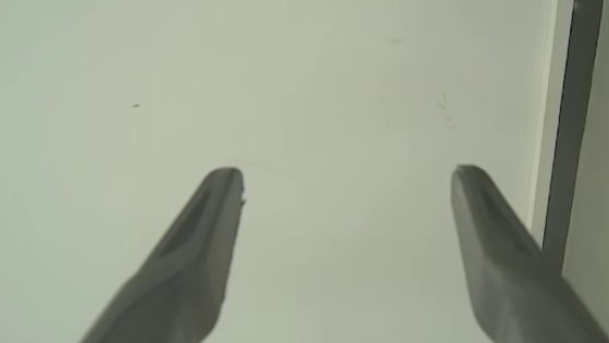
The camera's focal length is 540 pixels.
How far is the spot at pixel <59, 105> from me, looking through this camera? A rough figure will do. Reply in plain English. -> 65 centimeters.
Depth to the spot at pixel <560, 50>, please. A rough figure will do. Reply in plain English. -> The depth is 64 centimeters.
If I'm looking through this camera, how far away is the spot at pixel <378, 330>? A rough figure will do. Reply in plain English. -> Depth: 80 centimeters.
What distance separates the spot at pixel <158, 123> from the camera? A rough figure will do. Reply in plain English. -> It's roughly 66 centimeters from the lens.
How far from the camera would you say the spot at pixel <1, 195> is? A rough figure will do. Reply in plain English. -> I'd estimate 68 centimeters.
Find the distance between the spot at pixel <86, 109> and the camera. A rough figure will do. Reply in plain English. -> I'd say 65 centimeters.
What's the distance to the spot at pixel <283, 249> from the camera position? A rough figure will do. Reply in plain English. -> Close to 73 centimeters.
